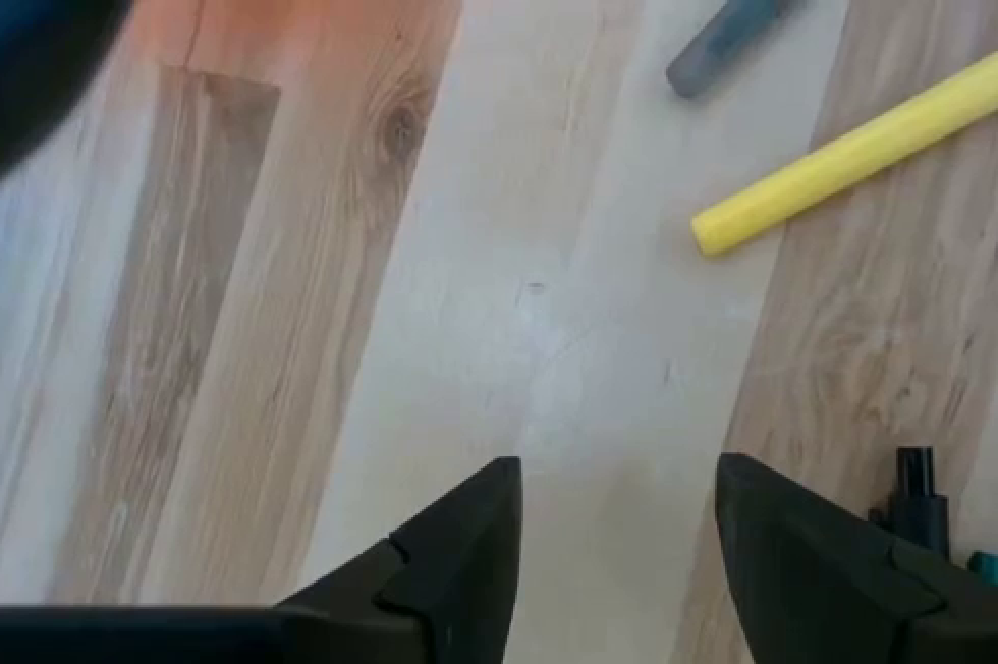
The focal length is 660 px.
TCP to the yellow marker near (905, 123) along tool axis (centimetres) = 4.4
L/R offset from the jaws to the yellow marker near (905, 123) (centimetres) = 5.8 right
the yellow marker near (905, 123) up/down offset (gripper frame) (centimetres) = 5.8 up
